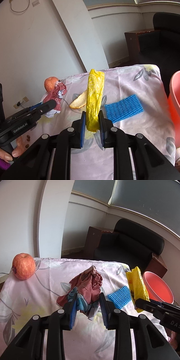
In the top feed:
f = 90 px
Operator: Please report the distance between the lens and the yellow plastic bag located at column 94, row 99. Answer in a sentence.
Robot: The estimated depth of the yellow plastic bag located at column 94, row 99 from the camera is 0.114 m.
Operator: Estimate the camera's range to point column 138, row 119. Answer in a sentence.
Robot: Point column 138, row 119 lies at roughly 0.166 m from the camera.
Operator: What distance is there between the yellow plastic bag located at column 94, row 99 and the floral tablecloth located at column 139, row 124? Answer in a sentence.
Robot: From the yellow plastic bag located at column 94, row 99 to the floral tablecloth located at column 139, row 124 it is 0.129 m.
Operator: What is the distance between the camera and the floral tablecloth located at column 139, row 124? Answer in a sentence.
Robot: From the viewpoint of this photo, the floral tablecloth located at column 139, row 124 is 0.155 m away.
